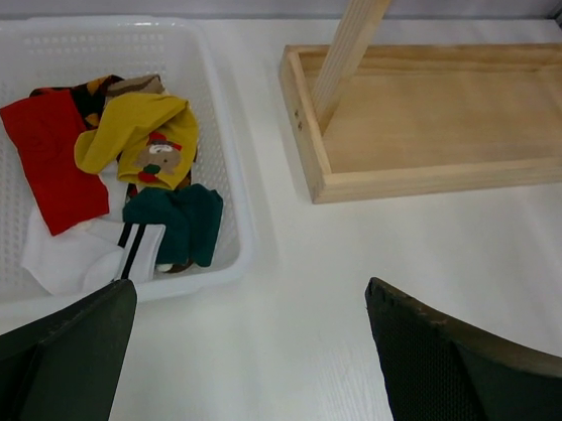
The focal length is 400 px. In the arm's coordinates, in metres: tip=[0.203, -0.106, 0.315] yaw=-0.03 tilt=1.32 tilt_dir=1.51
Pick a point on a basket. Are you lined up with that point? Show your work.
Basket: at (231, 197)
Where the gripper would land if lowered straight down: (208, 378)
Offset right in the picture ≈ 0.010 m
Offset up in the picture ≈ 0.162 m
Picture right, in the arm's axes = (cos(yaw), sin(yaw)) = (cos(-0.03), sin(-0.03)) = (1.000, -0.030)
Picture up, in the arm's axes = (-sin(yaw), cos(yaw)) = (0.030, 1.000)
Move = offset right * picture right + offset up * picture up = 0.010 * (1.000, -0.030) + 0.162 * (0.030, 1.000) = (0.015, 0.162) m
New position = tip + move = (0.203, -0.106) + (0.015, 0.162) = (0.218, 0.056) m
Length of the move = sqrt(0.015^2 + 0.162^2) = 0.163 m
Lined up (within 0.02 m)? 0.163 >= 0.02, so no
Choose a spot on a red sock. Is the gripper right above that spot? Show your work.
Red sock: at (52, 162)
Where the gripper would land if lowered straight down: (208, 378)
Offset right in the picture ≈ -0.188 m
Offset up in the picture ≈ 0.217 m
Picture right, in the arm's axes = (cos(yaw), sin(yaw)) = (cos(-0.03), sin(-0.03)) = (1.000, -0.030)
Picture up, in the arm's axes = (-sin(yaw), cos(yaw)) = (0.030, 1.000)
Move = offset right * picture right + offset up * picture up = -0.188 * (1.000, -0.030) + 0.217 * (0.030, 1.000) = (-0.181, 0.223) m
New position = tip + move = (0.203, -0.106) + (-0.181, 0.223) = (0.022, 0.117) m
Length of the move = sqrt((-0.181)^2 + 0.223^2) = 0.287 m
Lined up (within 0.02 m)? 0.287 >= 0.02, so no
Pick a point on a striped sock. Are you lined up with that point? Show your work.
Striped sock: at (135, 85)
Where the gripper would land if lowered straight down: (208, 378)
Offset right in the picture ≈ -0.115 m
Offset up in the picture ≈ 0.349 m
Picture right, in the arm's axes = (cos(yaw), sin(yaw)) = (cos(-0.03), sin(-0.03)) = (1.000, -0.030)
Picture up, in the arm's axes = (-sin(yaw), cos(yaw)) = (0.030, 1.000)
Move = offset right * picture right + offset up * picture up = -0.115 * (1.000, -0.030) + 0.349 * (0.030, 1.000) = (-0.105, 0.352) m
New position = tip + move = (0.203, -0.106) + (-0.105, 0.352) = (0.098, 0.246) m
Length of the move = sqrt((-0.105)^2 + 0.352^2) = 0.367 m
Lined up (within 0.02 m)? 0.367 >= 0.02, so no
